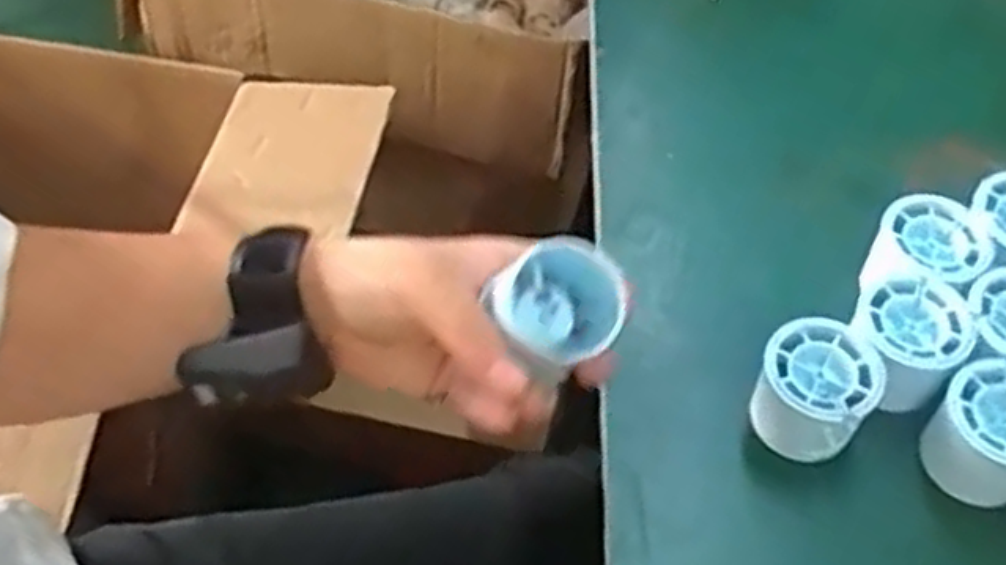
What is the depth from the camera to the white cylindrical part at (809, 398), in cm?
51.4
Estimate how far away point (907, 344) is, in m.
0.506
